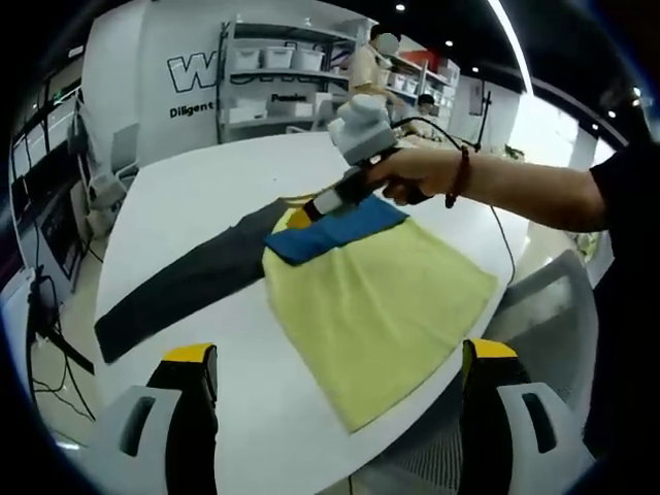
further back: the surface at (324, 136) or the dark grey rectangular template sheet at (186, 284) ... The surface at (324, 136).
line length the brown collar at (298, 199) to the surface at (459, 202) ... 50.4 centimetres.
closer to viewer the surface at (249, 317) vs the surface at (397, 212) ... The surface at (249, 317).
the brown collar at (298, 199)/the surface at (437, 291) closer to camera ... The surface at (437, 291).
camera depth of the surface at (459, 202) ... 61.7 centimetres.
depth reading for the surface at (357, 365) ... 22.2 centimetres.
